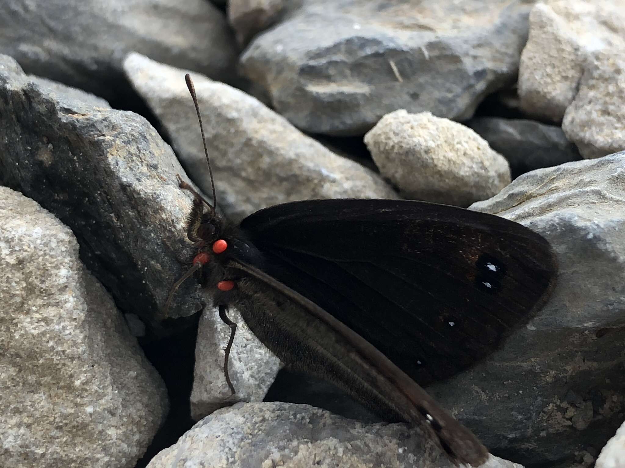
In the real world, the longest dimension of the rock located at [245, 145] is about one inch.
The camera is separated from the rock located at [245, 145] by three inches.
